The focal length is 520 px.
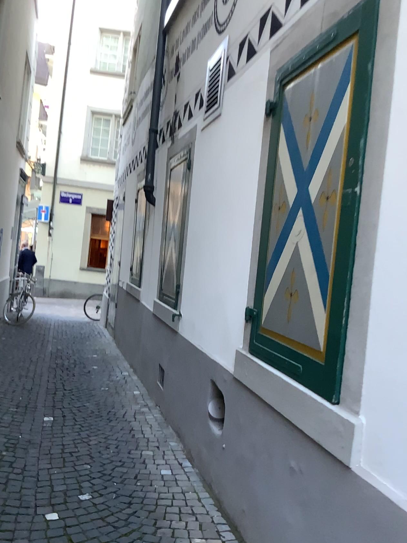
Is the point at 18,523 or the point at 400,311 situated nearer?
the point at 400,311

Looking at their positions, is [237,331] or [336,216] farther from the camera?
[237,331]

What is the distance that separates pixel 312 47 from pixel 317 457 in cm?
176

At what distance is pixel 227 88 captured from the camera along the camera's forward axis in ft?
11.9

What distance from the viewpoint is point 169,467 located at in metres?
3.49

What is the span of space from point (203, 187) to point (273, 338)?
1864 millimetres

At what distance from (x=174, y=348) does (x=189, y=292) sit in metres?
0.59

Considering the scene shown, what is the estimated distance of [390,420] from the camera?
1.60 m

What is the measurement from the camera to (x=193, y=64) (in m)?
4.84

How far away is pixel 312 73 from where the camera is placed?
234 centimetres

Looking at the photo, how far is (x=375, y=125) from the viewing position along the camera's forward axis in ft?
5.94

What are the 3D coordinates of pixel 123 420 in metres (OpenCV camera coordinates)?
(-0.68, 1.28, 4.39)

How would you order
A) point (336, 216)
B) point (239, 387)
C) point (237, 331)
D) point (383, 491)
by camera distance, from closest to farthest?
point (383, 491), point (336, 216), point (239, 387), point (237, 331)

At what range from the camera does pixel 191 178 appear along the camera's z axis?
4428 millimetres

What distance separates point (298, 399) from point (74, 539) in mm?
1329

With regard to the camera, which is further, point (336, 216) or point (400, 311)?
point (336, 216)

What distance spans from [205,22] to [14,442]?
148 inches

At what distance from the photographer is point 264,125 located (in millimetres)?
2757

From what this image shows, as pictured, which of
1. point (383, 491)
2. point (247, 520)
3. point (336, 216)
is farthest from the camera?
point (247, 520)

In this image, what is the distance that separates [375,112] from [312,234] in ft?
1.91

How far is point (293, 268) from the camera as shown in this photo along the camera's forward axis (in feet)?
7.80

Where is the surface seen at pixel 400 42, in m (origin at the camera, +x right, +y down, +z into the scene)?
(0.63, -0.74, 1.67)

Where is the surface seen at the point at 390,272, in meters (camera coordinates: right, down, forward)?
(0.60, 0.00, 1.67)
